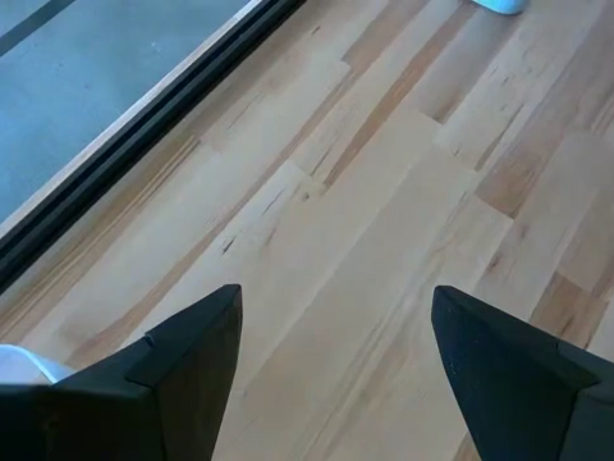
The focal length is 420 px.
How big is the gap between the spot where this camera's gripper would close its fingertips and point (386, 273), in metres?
0.211

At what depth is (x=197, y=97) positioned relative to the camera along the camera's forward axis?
36.5 centimetres

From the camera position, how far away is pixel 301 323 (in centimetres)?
29.9

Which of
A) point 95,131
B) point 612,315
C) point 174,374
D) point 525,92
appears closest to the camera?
point 174,374

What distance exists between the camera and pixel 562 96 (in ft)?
1.249

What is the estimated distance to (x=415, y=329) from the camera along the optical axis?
0.299 metres

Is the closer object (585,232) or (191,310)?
(191,310)

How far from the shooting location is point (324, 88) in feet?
1.237

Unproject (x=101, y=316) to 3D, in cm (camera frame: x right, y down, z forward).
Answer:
(-14.8, 6.2, 29.7)

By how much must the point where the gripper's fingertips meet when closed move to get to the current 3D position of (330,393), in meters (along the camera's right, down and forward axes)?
(0.006, 0.091, 0.172)

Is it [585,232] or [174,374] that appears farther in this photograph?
[585,232]

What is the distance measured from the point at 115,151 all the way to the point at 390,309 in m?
0.248

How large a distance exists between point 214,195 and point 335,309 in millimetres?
133

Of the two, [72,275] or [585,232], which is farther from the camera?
[585,232]

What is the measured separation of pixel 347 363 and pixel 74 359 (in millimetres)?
190

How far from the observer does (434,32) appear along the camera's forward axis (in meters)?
0.406

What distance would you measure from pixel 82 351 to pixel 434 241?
0.271m

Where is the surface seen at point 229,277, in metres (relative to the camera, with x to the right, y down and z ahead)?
(-0.058, 0.035, 0.311)

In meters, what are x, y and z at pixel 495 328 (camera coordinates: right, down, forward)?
(0.036, 0.019, 0.079)

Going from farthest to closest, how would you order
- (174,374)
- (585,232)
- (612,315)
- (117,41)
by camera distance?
(117,41) > (585,232) > (612,315) > (174,374)

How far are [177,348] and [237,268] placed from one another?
0.245m

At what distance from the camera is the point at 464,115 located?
37.0 cm

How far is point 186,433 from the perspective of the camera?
0.070 metres

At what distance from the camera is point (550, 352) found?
0.226ft

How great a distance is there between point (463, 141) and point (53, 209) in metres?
0.338

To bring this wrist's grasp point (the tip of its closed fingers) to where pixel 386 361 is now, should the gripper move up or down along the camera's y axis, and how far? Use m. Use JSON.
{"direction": "down", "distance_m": 0.072}

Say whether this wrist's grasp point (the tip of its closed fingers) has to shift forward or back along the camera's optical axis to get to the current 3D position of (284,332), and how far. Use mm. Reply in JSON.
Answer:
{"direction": "forward", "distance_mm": 187}
